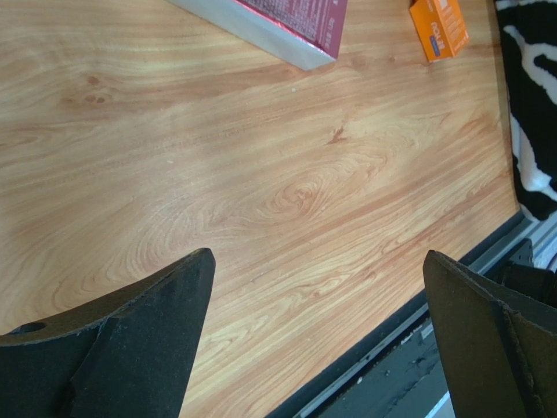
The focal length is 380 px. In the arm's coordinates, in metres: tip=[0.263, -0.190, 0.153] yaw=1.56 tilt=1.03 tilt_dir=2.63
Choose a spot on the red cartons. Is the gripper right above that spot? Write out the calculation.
Red cartons: at (293, 21)
Spot straight below the gripper: (188, 234)
Error right in the image ≈ 0.054 m
Error up in the image ≈ 0.147 m
Image right, in the arm's axes = (cos(yaw), sin(yaw)) = (cos(1.56), sin(1.56)) = (0.011, 1.000)
Image up, in the arm's axes = (-sin(yaw), cos(yaw)) = (-1.000, 0.011)
Move = error right * image right + error up * image up = 0.054 * (0.011, 1.000) + 0.147 * (-1.000, 0.011) = (-0.146, 0.056) m
Goal = tip + move = (0.263, -0.190) + (-0.146, 0.056) = (0.117, -0.134) m
Length of the move = sqrt((-0.146)^2 + 0.056^2) = 0.156 m
Lined up (within 0.02 m)? 0.156 >= 0.02, so no
